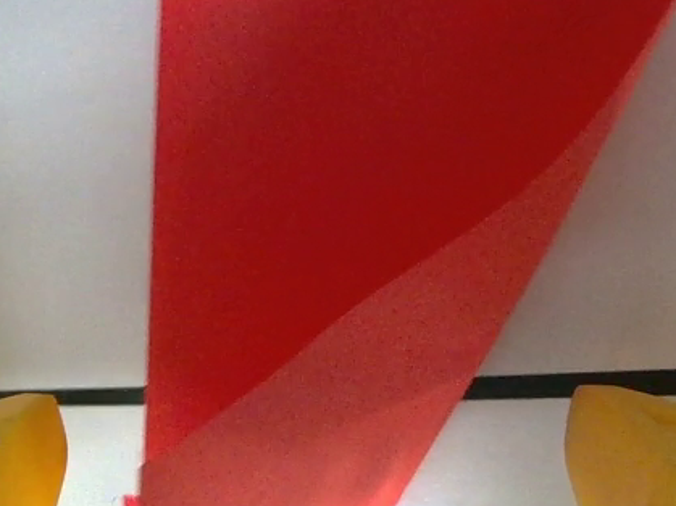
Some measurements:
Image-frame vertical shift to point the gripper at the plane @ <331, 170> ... up
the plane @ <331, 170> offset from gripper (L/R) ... 0.004m right
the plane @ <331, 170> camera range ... 0.114m
